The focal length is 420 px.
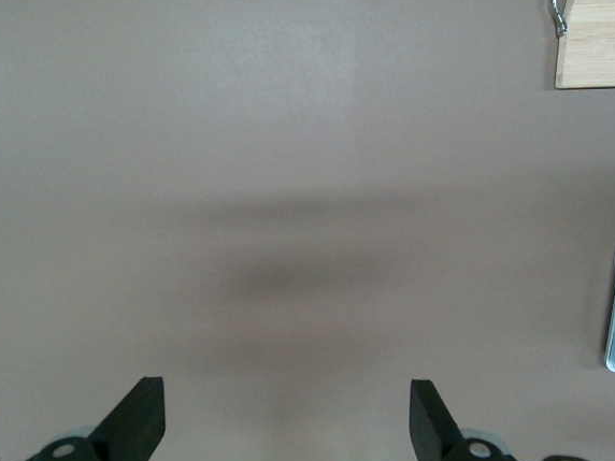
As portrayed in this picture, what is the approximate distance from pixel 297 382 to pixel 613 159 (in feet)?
1.739

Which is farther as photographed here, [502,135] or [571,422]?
[571,422]

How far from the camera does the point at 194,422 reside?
0.633 metres

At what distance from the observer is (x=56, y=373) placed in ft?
1.991

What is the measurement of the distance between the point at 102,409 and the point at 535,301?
65.7cm

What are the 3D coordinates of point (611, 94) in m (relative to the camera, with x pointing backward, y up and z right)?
(-0.513, 0.172, 0.383)

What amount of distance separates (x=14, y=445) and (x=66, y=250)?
0.335 m

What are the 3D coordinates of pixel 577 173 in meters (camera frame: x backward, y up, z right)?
(-0.540, 0.075, 0.357)

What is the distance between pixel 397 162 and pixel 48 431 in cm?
64.9

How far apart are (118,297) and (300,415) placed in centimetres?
31.8

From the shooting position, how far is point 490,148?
0.530 m

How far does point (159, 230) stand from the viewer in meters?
0.553

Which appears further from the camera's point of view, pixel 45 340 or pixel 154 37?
pixel 45 340

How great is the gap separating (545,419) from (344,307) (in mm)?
376

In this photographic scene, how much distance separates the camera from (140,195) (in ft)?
1.773

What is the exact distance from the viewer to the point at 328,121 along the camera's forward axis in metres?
0.520

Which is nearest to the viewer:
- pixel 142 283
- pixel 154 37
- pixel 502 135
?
pixel 154 37

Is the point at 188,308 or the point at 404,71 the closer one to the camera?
the point at 404,71

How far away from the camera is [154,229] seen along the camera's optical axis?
1.813 feet

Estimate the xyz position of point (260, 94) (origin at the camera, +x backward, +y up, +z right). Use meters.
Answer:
(-0.510, 0.167, -0.057)

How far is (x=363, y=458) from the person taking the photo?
65.4cm

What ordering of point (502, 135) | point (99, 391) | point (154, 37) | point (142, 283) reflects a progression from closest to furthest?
1. point (154, 37)
2. point (502, 135)
3. point (142, 283)
4. point (99, 391)

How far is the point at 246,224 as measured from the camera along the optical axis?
1.813 feet
